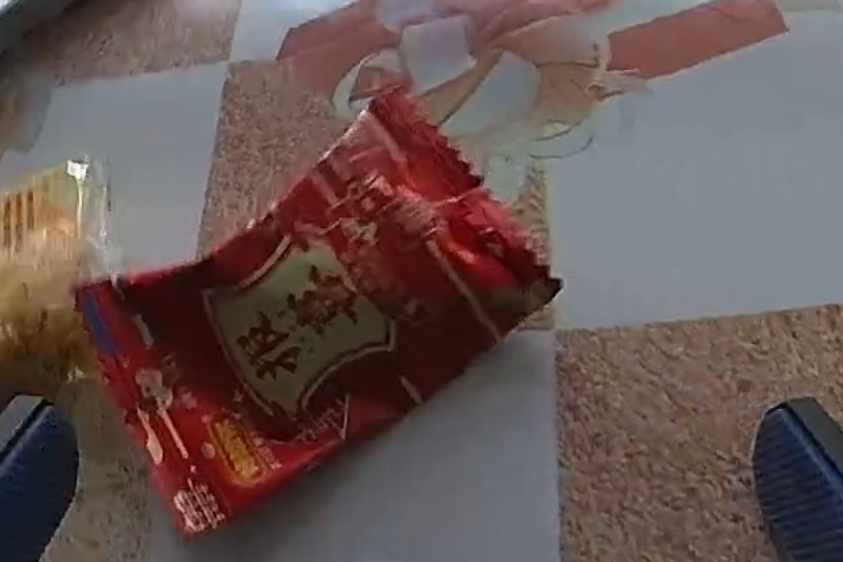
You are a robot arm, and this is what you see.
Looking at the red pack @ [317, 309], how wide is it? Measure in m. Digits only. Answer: 0.037
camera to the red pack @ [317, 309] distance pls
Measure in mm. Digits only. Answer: 118
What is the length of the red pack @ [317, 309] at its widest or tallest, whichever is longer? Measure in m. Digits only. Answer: 0.070
